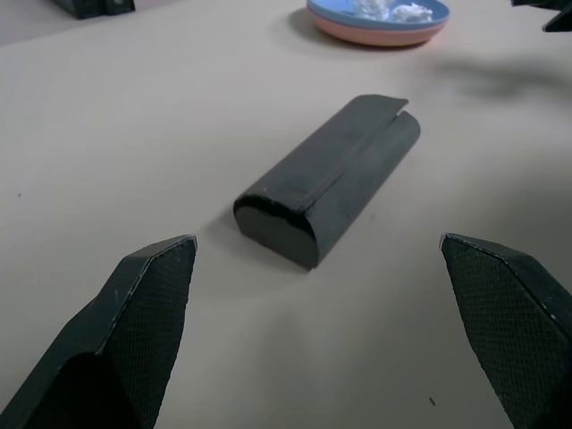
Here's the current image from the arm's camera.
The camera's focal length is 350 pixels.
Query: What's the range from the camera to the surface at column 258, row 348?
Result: Somewhere near 6.1in.
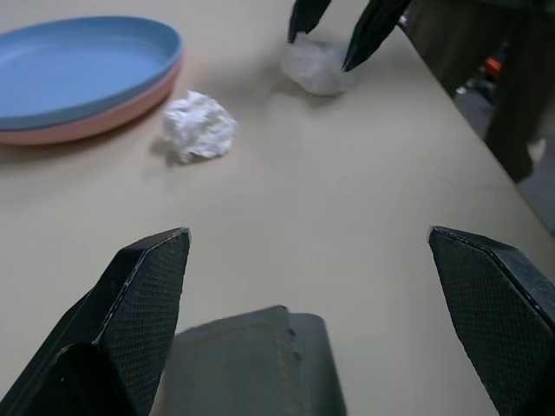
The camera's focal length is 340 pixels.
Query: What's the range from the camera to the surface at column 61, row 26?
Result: Somewhere near 13.3in.
